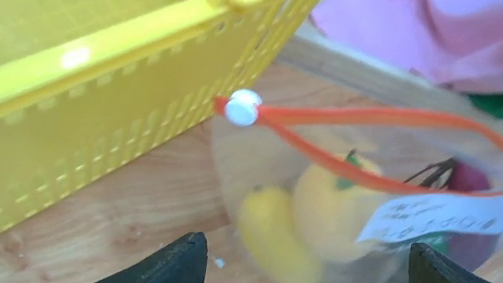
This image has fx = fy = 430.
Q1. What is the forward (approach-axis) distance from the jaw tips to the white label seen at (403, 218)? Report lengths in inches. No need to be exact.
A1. 3

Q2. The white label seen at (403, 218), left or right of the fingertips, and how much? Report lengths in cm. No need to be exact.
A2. 6 right

